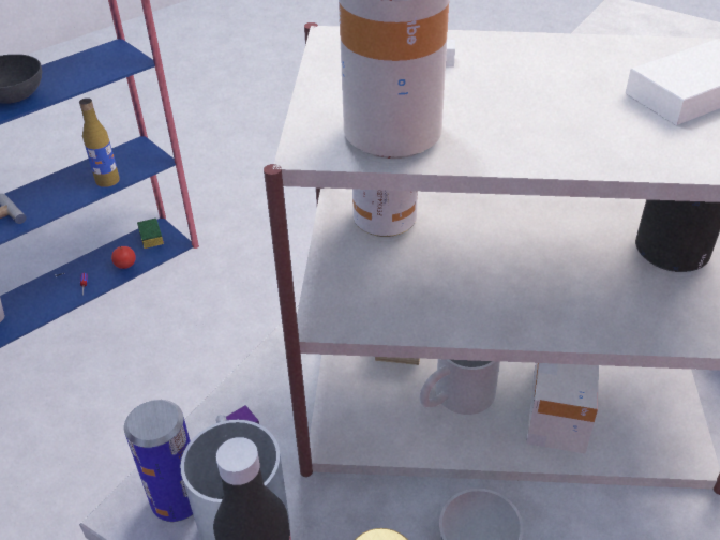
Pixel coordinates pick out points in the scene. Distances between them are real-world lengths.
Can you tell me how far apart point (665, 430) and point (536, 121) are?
415 millimetres

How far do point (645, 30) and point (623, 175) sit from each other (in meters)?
1.15

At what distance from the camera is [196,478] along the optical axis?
78.4 centimetres

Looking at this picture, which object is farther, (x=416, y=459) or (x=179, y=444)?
(x=416, y=459)

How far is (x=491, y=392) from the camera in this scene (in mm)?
886

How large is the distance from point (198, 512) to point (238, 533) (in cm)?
11.3

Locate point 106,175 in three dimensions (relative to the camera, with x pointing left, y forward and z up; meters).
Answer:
(0.636, 2.098, 0.238)

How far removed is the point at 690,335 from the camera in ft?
2.37

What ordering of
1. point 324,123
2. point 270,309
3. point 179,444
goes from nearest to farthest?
point 324,123
point 179,444
point 270,309

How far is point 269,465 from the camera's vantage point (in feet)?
2.64

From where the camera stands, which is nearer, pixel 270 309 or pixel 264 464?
pixel 264 464

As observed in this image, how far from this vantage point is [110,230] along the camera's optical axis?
2457mm

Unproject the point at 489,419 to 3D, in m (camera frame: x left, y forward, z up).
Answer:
(-0.141, 0.890, -0.163)

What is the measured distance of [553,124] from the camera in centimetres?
64.3

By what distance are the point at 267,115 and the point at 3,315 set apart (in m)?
1.16

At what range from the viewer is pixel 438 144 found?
625 mm

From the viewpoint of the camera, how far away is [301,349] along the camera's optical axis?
2.415ft
